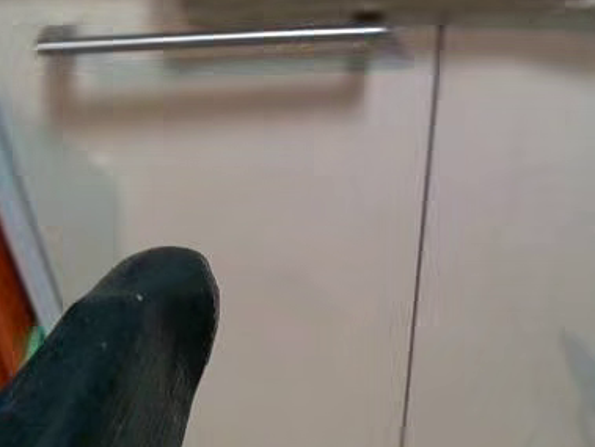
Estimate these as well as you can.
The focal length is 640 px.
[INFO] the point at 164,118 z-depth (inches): 18.1
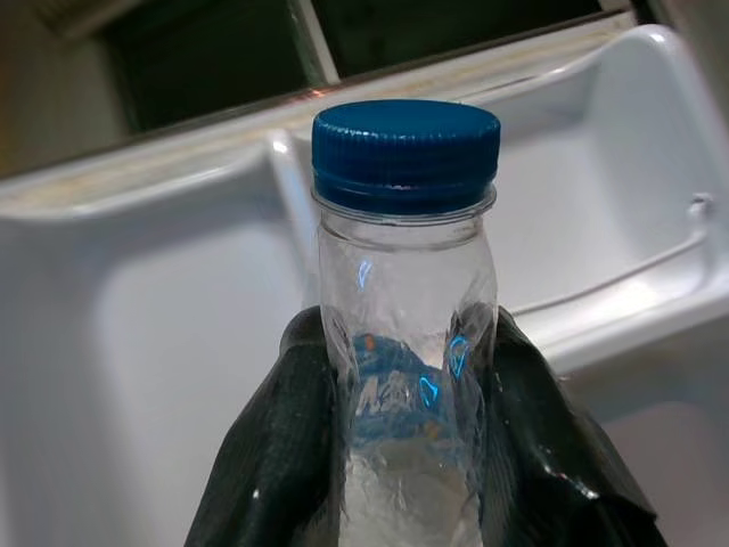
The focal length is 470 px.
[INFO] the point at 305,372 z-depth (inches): 2.7
